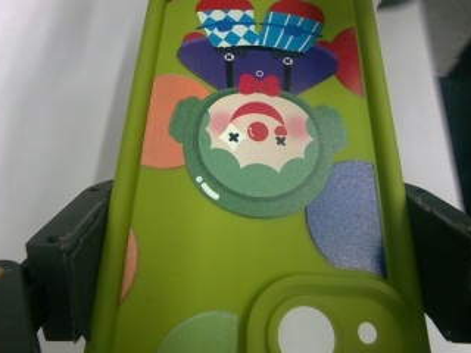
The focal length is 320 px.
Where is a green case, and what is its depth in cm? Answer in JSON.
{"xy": [258, 259], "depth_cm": 7.2}
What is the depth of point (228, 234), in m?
0.073
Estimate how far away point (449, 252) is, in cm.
6.4
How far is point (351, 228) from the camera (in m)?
0.075
